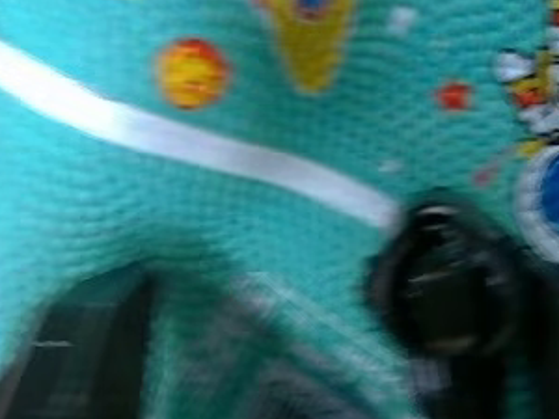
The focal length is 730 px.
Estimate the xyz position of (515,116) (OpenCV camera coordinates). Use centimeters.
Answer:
(3.0, -1.2, 9.6)

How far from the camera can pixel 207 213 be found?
0.102m

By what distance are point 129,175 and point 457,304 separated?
1.84 inches

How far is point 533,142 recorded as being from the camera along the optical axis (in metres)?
0.095

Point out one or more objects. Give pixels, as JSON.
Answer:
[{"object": "needle", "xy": [446, 300]}]

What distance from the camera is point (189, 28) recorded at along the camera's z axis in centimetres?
9.5

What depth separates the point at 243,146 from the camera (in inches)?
3.95

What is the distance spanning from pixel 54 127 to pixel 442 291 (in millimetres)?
56

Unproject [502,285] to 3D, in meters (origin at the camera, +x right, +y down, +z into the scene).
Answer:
(0.029, 0.010, 0.095)

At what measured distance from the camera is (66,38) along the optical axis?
97mm

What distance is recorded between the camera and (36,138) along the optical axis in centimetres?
10.0

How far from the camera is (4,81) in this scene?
100mm

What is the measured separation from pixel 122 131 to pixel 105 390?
0.126 feet

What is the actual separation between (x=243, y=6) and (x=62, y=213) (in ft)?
0.123

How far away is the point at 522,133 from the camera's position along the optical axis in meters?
0.096
